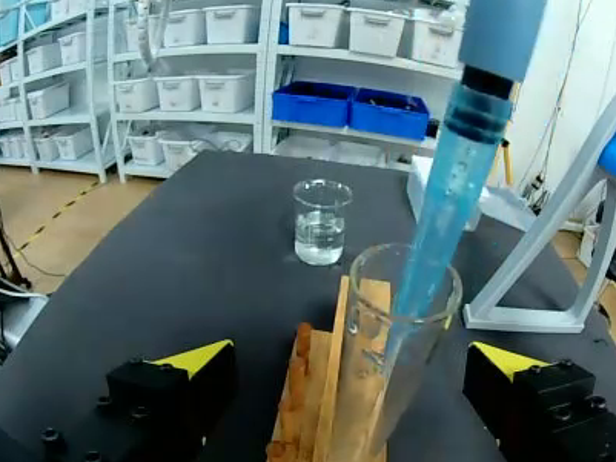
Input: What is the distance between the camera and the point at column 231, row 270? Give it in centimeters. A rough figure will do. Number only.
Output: 36
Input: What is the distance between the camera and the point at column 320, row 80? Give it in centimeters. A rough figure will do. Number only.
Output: 209
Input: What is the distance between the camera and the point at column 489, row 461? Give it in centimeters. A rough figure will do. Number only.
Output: 17
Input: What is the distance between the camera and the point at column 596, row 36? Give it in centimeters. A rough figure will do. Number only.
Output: 134
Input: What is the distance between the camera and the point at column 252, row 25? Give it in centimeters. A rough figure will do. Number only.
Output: 161
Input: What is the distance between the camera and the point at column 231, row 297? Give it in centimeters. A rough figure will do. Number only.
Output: 33
